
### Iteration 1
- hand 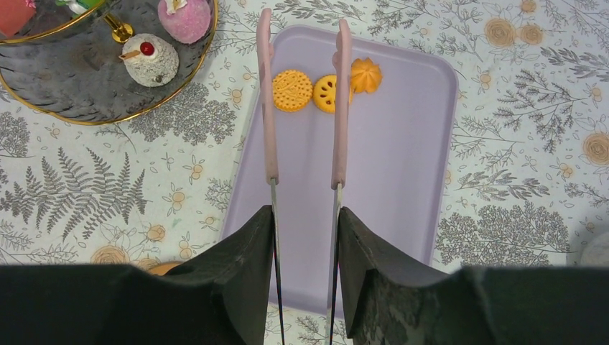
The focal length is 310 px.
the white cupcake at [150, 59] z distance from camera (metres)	0.319

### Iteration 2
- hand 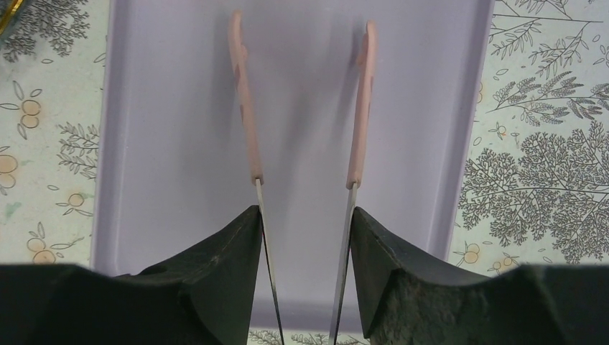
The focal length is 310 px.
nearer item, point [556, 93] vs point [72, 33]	point [72, 33]
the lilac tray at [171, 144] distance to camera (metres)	0.189

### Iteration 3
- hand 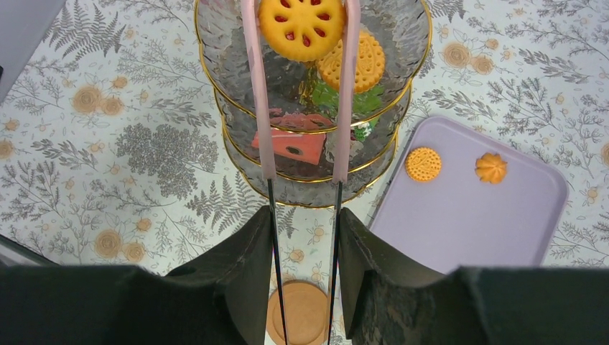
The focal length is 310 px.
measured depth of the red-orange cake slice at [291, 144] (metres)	0.295

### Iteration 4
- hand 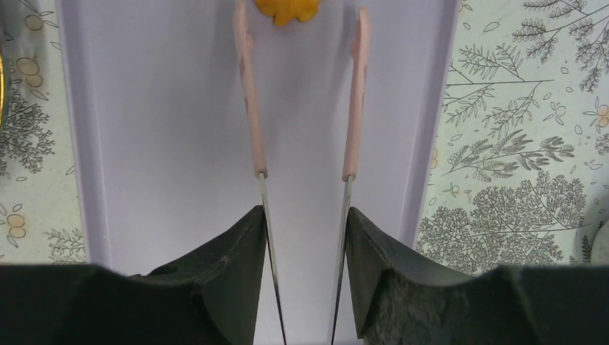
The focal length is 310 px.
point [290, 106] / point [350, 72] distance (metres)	0.044
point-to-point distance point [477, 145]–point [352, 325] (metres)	0.171
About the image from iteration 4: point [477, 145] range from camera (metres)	0.228
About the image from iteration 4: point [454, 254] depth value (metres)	0.251
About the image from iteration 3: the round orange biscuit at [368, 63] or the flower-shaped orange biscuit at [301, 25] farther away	round orange biscuit
